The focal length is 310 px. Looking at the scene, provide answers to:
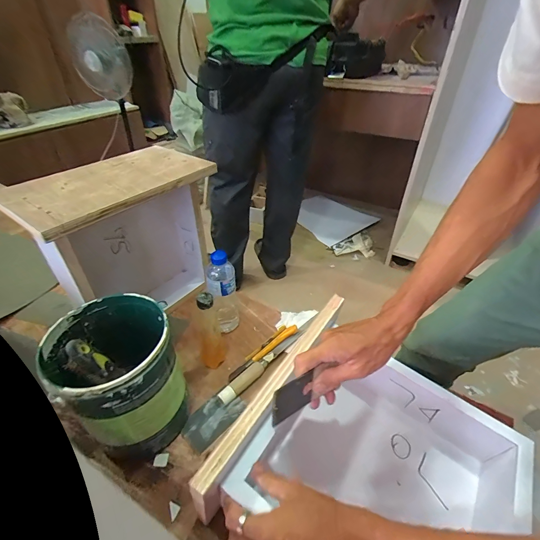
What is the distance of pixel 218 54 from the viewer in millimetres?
811

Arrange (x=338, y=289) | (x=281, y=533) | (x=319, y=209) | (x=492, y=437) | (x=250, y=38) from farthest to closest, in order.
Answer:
(x=319, y=209) > (x=338, y=289) > (x=250, y=38) > (x=492, y=437) > (x=281, y=533)

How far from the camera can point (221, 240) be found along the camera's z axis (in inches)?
51.86

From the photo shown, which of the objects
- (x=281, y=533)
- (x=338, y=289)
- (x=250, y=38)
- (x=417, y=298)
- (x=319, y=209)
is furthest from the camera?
(x=319, y=209)

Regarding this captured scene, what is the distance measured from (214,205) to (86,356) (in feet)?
2.614

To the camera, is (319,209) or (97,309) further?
(319,209)

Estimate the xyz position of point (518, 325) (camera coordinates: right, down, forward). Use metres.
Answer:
(0.374, 0.084, 0.464)

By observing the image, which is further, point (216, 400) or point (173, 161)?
point (173, 161)

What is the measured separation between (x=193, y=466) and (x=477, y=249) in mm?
535

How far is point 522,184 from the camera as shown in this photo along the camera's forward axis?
336mm

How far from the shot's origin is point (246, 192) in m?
1.215

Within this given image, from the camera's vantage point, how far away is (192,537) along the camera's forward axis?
440 millimetres

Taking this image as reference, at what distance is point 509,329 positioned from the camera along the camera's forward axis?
471 millimetres

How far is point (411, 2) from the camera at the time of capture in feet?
4.863

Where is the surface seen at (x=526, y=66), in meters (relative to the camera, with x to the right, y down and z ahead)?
(0.197, -0.157, 0.236)

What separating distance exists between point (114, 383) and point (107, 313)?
0.168 meters

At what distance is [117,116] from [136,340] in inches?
81.49

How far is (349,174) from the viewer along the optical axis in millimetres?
2128

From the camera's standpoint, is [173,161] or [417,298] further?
[173,161]

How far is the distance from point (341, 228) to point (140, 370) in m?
1.642

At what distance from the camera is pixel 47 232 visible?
1.404ft

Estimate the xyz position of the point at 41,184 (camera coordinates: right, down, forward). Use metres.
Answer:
(-0.397, -0.149, 0.534)

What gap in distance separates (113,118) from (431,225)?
82.66 inches
